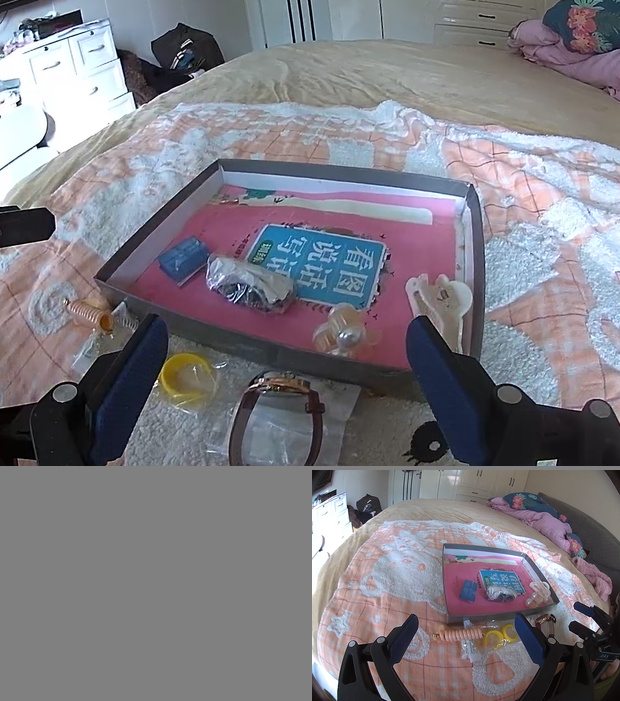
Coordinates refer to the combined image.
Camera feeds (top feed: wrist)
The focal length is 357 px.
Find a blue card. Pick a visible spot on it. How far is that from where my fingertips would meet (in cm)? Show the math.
Where the fingertips would meet: pixel (290, 326), depth ≈ 12.9 cm
Blue card: pixel (183, 258), depth ≈ 30.7 cm
Ahead = object depth - fingertip depth = 30.7 - 12.9 = 17.8 cm
Right of the fingertips ≈ -9.3 cm
Down from the fingertips ≈ -0.9 cm
Distance = √(ahead² + right² + down²) = √(17.8² + (-9.3)² + (-0.9)²) = 20.1 cm
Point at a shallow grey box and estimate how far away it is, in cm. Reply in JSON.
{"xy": [157, 224], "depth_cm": 35.3}
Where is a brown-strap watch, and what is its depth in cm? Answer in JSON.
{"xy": [276, 427], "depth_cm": 19.1}
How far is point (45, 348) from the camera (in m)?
0.26
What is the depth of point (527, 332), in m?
0.21
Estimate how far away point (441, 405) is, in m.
0.08
